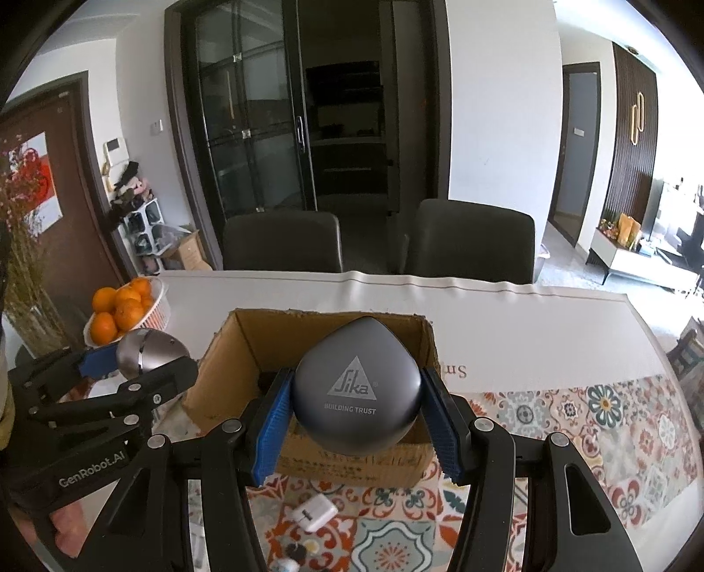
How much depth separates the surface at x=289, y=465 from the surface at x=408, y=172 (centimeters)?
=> 116.4 centimetres
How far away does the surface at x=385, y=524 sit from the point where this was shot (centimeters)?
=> 23.3 centimetres
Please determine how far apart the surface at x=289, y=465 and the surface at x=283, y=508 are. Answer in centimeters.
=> 8.4 centimetres
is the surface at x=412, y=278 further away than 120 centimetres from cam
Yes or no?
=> no
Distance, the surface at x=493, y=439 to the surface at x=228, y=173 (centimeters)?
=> 181.1 centimetres
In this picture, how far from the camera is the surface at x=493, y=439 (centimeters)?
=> 6.4 centimetres
